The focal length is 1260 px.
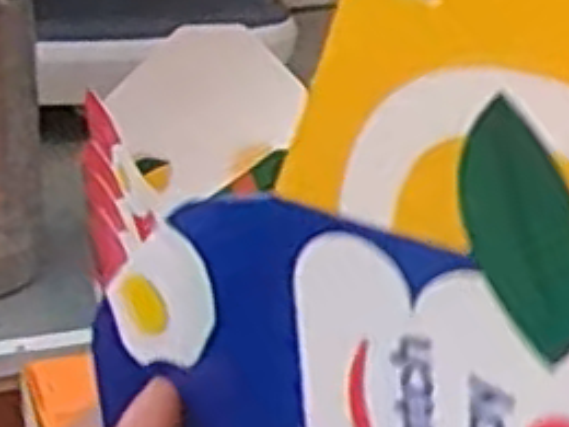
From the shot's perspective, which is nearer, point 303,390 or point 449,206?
point 449,206

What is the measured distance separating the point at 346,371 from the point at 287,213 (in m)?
0.026

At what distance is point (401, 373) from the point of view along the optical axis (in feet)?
0.588

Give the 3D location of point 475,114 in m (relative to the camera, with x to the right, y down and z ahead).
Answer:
(0.024, -0.012, 0.157)

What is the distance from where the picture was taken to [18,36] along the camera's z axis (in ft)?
1.998

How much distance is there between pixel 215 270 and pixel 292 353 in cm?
1.8

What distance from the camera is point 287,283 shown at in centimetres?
18.7

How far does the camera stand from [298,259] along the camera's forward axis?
7.18 inches

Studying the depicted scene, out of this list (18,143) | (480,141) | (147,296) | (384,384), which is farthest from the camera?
(18,143)

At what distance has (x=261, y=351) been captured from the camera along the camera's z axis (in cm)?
19.8

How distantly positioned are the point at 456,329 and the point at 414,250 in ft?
0.042

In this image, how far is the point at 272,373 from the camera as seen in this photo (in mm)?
198

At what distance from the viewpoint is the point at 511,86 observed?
15.3cm

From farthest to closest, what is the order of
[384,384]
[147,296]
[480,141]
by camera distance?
[147,296]
[384,384]
[480,141]

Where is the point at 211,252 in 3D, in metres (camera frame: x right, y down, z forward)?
(-0.011, 0.006, 0.196)

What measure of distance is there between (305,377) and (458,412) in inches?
1.04

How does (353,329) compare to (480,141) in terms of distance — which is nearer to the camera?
(480,141)

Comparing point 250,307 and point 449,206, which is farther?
point 250,307

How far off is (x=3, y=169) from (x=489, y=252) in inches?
19.98

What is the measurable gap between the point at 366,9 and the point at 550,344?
50 millimetres

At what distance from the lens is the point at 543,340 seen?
0.540ft

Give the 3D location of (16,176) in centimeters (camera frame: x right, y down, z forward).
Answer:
(-13.6, -1.9, 64.3)

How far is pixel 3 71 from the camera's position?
0.617m
